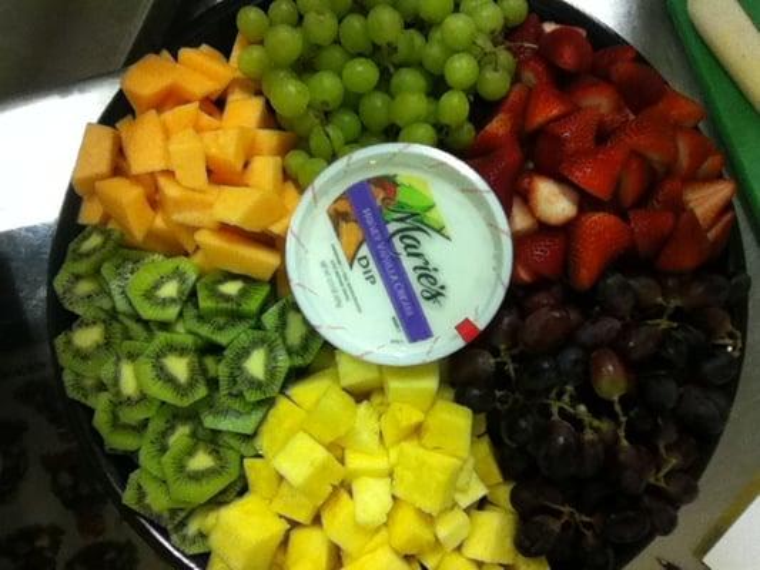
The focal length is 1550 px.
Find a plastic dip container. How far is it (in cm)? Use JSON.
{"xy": [399, 252], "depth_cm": 81.7}
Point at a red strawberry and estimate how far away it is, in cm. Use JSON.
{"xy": [595, 247], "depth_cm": 79.7}
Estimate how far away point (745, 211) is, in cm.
90.4
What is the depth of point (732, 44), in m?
0.882
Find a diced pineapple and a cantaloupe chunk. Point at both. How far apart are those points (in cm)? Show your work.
Diced pineapple: pixel (425, 478), depth ≈ 79.2 cm
Cantaloupe chunk: pixel (238, 254), depth ≈ 81.7 cm
Gap in the image plane ≈ 15.1 cm
Depth gap = 81.7 - 79.2 = 2.5 cm
Distance = sqrt(gap in the image plane^2 + depth gap^2) = sqrt(15.1^2 + 2.5^2) = 15.3 cm
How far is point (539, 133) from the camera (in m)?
0.827
